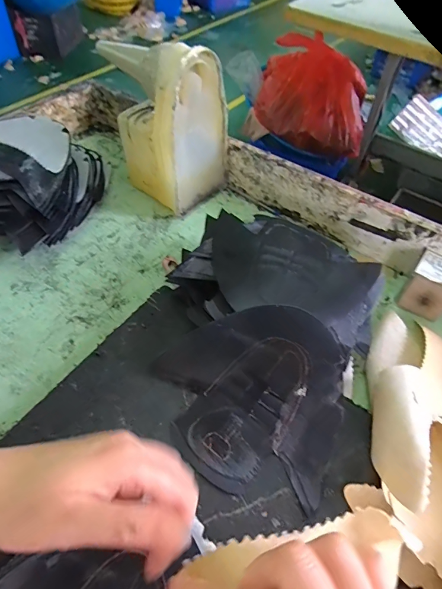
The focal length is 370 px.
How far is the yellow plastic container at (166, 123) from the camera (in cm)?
51.2
